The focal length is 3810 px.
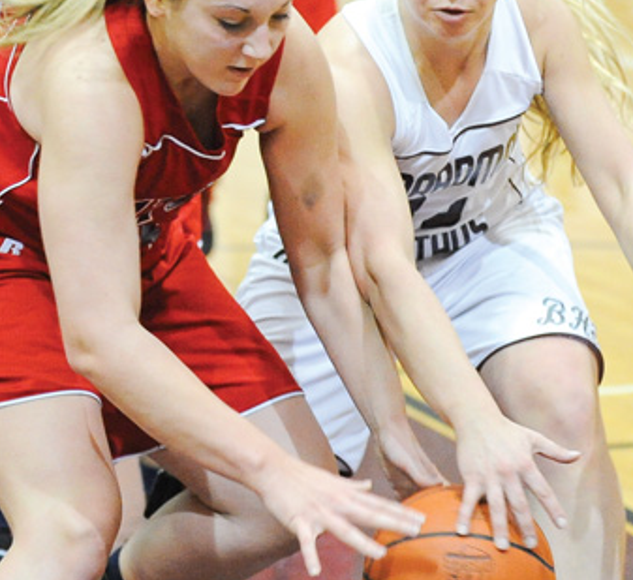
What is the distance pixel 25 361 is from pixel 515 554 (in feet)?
2.39

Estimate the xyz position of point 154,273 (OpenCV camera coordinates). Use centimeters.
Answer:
(-25, -3, 578)

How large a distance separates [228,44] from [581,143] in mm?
1335

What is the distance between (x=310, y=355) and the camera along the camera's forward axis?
657cm

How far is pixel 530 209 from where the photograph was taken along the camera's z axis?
6.55 metres

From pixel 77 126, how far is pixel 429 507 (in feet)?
2.45

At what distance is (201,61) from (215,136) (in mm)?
479

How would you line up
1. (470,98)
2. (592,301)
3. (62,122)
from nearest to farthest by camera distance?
1. (62,122)
2. (470,98)
3. (592,301)

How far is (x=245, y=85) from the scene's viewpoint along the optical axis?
202 inches

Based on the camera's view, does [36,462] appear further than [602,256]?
No

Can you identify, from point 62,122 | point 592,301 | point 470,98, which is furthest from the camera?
point 592,301

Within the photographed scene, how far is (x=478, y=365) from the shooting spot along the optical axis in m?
6.00

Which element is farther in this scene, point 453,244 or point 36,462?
point 453,244

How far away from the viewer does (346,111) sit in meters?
5.87

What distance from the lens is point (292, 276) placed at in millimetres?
5942

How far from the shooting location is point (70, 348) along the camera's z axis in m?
4.98

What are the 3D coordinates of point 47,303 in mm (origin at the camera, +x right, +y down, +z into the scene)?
(-382, 19, 5416)

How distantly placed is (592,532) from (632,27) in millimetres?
12750

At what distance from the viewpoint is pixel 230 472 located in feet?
15.9

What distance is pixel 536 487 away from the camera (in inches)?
201

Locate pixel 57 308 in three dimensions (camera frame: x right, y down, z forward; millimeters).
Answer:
(-358, 26, 5252)

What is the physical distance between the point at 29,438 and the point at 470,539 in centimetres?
60

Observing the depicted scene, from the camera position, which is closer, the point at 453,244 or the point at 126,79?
the point at 126,79
